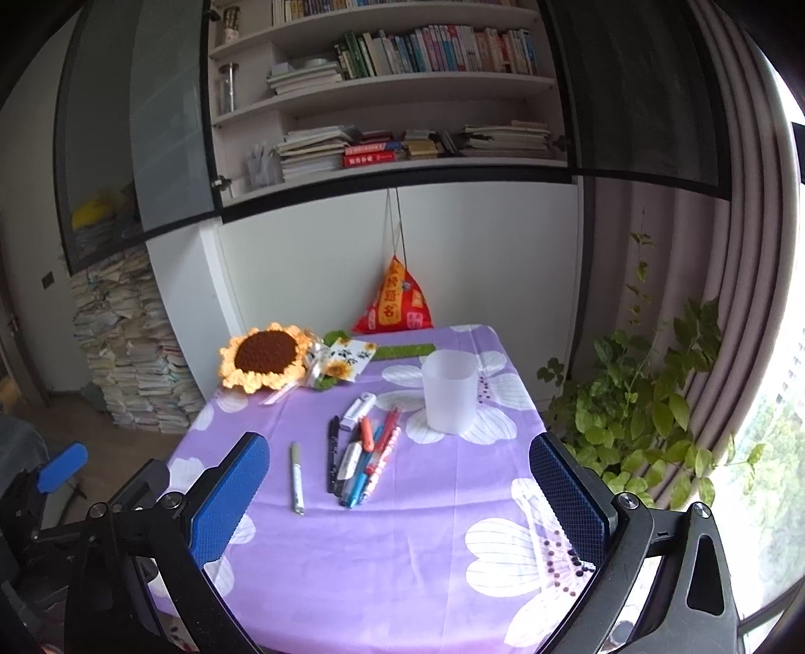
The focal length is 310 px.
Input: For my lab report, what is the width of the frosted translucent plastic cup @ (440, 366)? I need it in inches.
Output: 2.7 inches
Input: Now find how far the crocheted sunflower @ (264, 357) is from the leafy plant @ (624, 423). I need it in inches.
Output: 29.1 inches
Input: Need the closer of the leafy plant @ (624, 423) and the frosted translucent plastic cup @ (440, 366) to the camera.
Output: the frosted translucent plastic cup
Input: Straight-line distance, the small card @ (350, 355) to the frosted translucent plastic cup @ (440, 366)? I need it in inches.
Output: 8.3 inches
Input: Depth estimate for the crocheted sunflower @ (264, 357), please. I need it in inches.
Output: 20.9 inches
